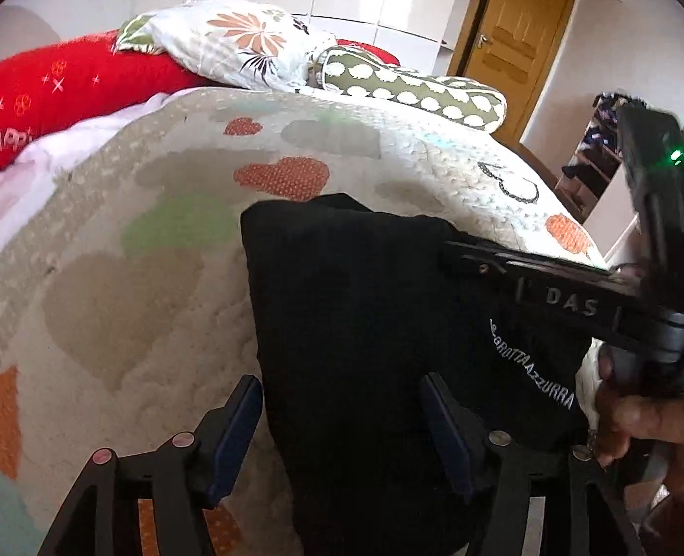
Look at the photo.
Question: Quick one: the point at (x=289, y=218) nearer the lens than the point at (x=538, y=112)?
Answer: yep

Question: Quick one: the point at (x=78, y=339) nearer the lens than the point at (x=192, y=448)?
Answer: nope

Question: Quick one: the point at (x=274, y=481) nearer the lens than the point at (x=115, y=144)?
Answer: yep

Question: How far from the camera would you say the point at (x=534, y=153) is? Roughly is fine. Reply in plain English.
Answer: Close to 94 inches.

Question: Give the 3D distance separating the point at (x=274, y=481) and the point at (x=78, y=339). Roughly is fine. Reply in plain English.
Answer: 6 inches or so.

